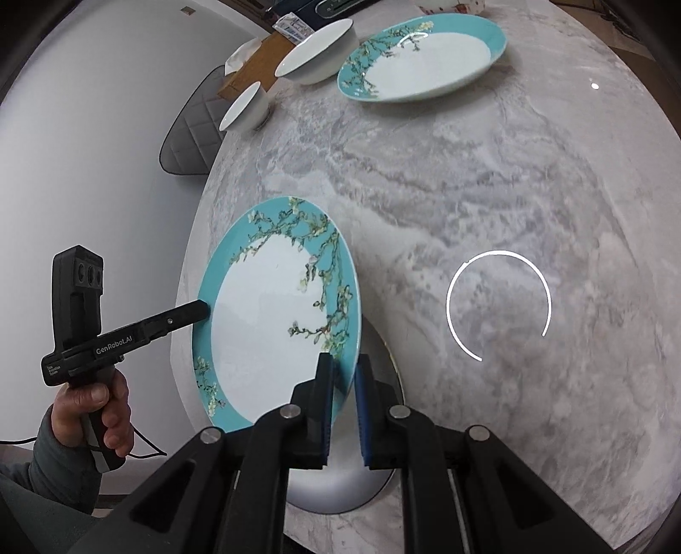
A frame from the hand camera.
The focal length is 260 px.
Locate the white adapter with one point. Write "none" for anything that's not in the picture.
none
Point to a padded chair. Write "none" for anything that's not in the picture.
(191, 131)
